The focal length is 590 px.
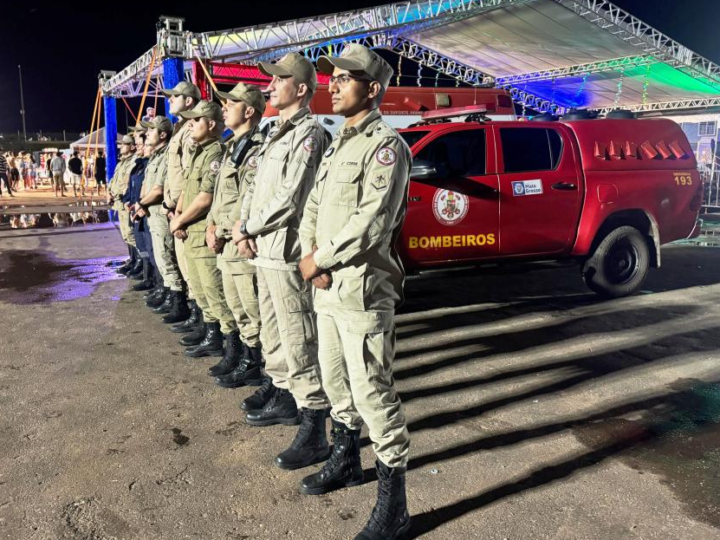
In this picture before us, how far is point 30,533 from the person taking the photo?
2.42 metres

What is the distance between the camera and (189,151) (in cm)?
449

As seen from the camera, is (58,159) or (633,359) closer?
(633,359)

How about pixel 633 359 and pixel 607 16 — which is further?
pixel 607 16

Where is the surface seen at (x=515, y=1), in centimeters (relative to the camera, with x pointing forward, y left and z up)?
(1223, -323, 558)

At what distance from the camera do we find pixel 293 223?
3023 millimetres

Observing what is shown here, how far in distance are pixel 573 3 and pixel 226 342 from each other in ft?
38.3

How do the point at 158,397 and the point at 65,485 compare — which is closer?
the point at 65,485

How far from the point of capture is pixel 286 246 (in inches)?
118

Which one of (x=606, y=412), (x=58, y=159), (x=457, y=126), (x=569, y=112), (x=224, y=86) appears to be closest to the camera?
(x=606, y=412)

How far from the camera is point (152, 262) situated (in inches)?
253

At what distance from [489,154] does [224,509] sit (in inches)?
178

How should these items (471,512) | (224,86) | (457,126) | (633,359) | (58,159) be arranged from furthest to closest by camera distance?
(58,159), (224,86), (457,126), (633,359), (471,512)

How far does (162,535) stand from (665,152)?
670 cm

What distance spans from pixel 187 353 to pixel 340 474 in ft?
7.51

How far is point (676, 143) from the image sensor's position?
699 centimetres

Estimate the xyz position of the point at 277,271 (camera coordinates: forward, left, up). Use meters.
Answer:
(3.02, 0.42, -0.01)

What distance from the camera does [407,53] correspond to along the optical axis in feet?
56.2

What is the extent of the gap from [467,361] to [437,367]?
0.27 meters

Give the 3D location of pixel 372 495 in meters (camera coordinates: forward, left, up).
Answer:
(2.75, -0.05, -1.04)

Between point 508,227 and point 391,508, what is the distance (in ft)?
13.5

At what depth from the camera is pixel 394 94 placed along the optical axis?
391 inches

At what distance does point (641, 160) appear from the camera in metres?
6.69
